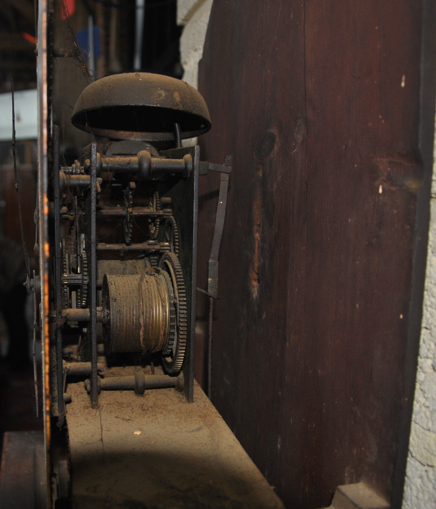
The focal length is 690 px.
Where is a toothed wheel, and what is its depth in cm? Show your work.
Location: (181, 313)
Opposite edges: (174, 253), (176, 372)
Size in the image = √((176 − 174)² + (372 − 253)²) = 119 px
Physical size ≈ 8.4 cm
Distance = focal length × physical size / size in the image = 690 × 8.4 / 119 = 48.7 cm
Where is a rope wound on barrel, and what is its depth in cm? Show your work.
Location: (137, 313)
Opposite edges: (137, 274), (137, 350)
Size in the image = 350 − 274 = 76 px
Physical size ≈ 5.3 cm
Distance = focal length × physical size / size in the image = 690 × 5.3 / 76 = 48.1 cm
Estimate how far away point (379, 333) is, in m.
0.38
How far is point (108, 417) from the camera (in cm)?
45.6
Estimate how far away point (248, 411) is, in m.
0.53
